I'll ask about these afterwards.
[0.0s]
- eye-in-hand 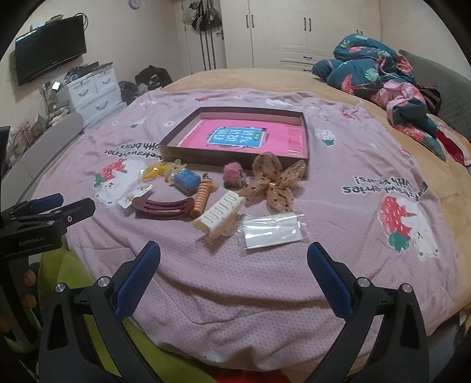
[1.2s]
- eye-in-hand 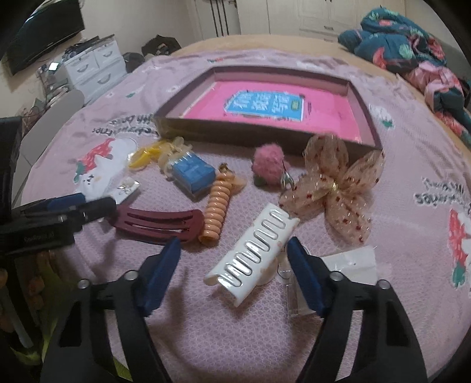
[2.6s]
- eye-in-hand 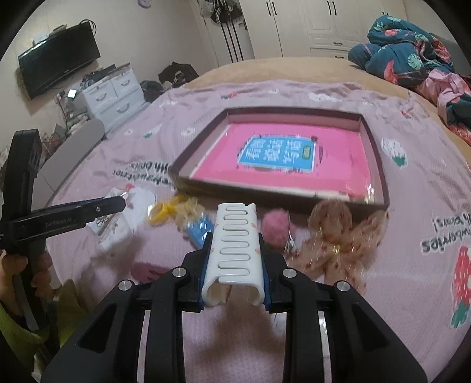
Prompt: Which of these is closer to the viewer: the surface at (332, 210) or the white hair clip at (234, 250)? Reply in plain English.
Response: The closer one is the white hair clip at (234, 250).

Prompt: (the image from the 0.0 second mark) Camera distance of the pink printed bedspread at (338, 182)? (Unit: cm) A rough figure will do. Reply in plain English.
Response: 28 centimetres or so.

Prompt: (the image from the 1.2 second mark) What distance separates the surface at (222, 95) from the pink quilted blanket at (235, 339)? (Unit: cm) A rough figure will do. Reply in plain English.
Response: They're about 36 centimetres apart.

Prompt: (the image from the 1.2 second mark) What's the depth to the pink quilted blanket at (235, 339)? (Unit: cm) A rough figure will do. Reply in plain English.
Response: It's roughly 10 centimetres from the lens.

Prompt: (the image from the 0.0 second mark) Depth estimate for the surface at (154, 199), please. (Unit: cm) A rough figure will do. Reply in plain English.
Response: It's about 29 centimetres away.

